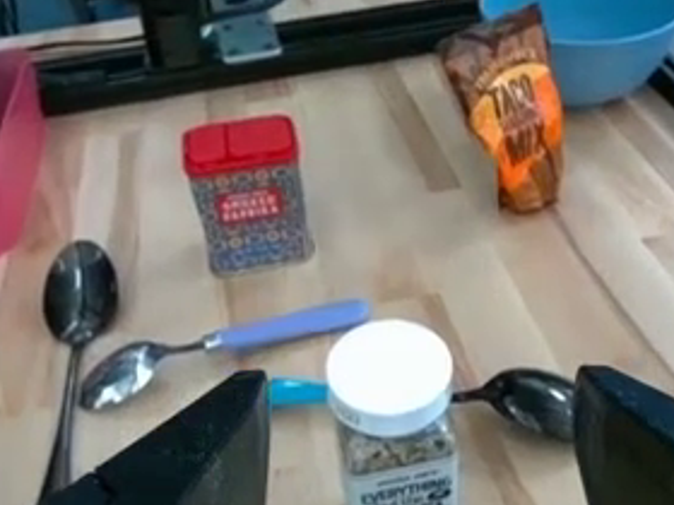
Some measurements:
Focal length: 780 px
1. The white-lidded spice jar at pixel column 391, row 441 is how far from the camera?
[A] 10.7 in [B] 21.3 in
A
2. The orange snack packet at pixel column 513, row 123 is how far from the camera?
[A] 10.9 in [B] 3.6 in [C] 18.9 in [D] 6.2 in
C
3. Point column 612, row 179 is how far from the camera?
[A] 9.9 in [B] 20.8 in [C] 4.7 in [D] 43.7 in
B
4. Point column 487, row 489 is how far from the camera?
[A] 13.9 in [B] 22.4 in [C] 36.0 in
A
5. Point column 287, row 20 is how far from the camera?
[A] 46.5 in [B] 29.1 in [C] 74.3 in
B
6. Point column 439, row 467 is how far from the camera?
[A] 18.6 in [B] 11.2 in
B
